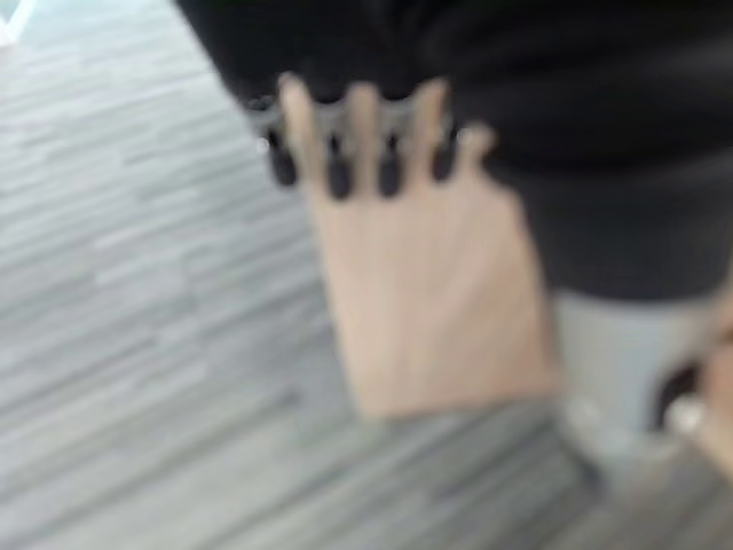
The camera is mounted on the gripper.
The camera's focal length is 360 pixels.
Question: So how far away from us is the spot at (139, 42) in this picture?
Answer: 112.0 cm.

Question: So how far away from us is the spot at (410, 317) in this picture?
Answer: 25.7 cm.

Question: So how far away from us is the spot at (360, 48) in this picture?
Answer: 7.6 cm.

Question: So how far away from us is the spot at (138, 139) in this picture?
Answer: 83.4 cm.

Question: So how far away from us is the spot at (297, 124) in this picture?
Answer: 11.2 cm.

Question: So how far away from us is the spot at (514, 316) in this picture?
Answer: 26.7 cm.

